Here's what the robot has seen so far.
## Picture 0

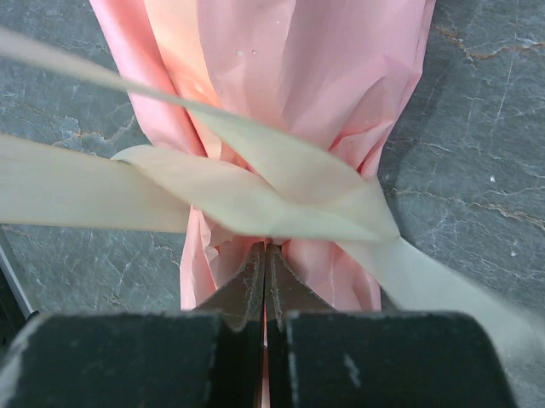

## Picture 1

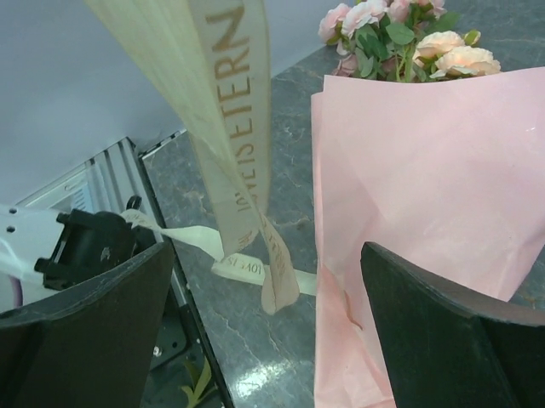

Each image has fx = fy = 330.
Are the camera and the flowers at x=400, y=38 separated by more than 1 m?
no
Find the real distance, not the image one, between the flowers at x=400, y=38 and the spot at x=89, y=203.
approximately 0.543 m
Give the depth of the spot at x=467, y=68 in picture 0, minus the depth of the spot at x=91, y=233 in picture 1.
-0.182 m
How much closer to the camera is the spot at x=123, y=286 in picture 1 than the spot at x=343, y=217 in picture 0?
0.025 m
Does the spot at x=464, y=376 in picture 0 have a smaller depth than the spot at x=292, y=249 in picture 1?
yes
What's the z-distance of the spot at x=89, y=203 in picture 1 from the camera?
approximately 0.552 m
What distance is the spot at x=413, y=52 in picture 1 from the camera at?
approximately 0.456 m
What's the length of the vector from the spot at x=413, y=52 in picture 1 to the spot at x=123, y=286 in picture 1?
approximately 0.491 m
